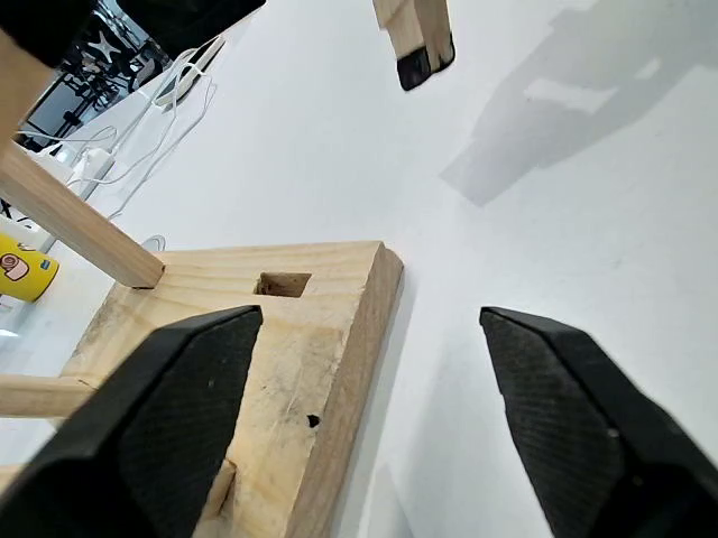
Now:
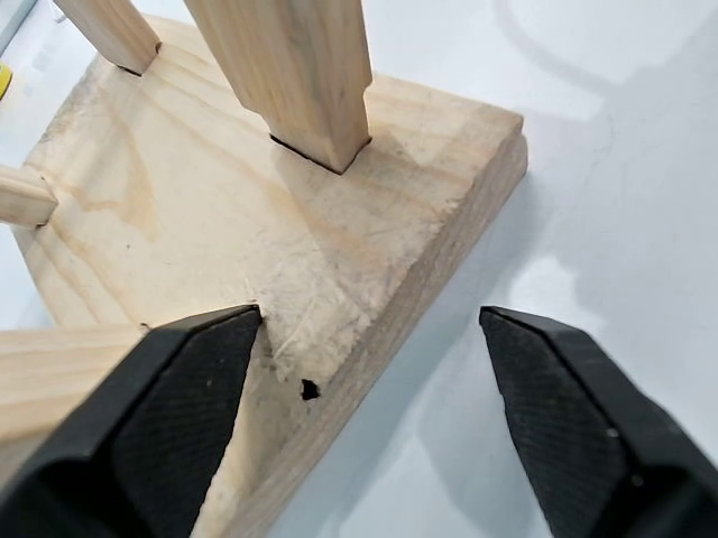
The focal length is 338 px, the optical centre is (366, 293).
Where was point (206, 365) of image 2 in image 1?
on the gripper
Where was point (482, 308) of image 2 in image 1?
on the gripper
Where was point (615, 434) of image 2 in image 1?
on the gripper
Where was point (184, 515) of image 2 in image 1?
on the gripper
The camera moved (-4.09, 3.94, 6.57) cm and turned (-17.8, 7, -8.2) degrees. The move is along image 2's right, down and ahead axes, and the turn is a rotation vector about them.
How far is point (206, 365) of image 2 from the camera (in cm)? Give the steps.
Match in image 1: it moves with the camera, so can't triangulate
Depth by eye: about 7.3 cm
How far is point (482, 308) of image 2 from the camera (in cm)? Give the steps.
Match in image 1: it moves with the camera, so can't triangulate
Depth by eye: about 9.3 cm
